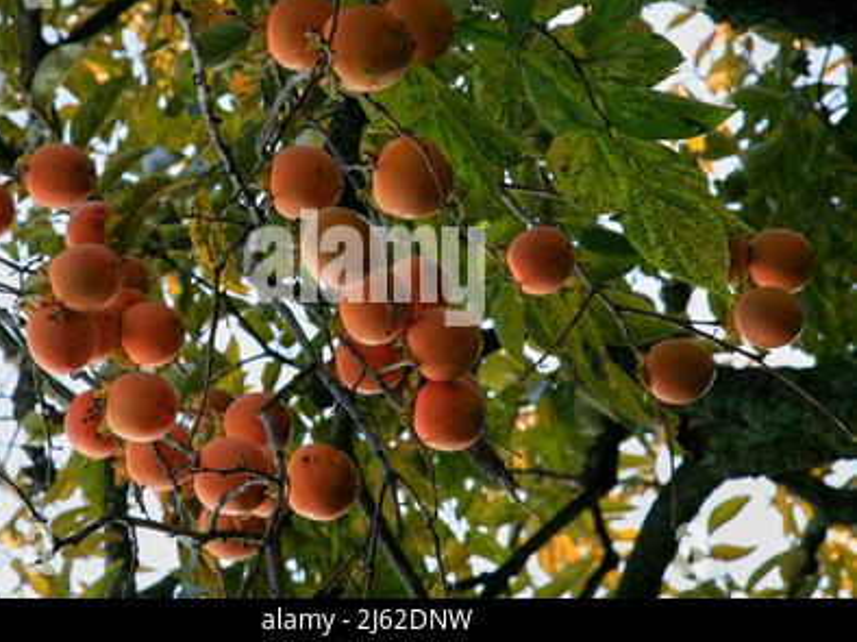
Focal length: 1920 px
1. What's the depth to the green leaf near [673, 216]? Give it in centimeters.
144.0 centimeters.
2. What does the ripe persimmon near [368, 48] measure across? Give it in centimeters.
6.0 centimeters.
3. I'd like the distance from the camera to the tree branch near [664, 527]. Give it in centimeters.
232.9 centimeters.
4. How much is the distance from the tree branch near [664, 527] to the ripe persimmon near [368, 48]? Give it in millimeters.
1175 millimeters.
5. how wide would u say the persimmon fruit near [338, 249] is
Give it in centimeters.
6.0 centimeters.
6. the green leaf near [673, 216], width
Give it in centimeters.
6.9 centimeters.
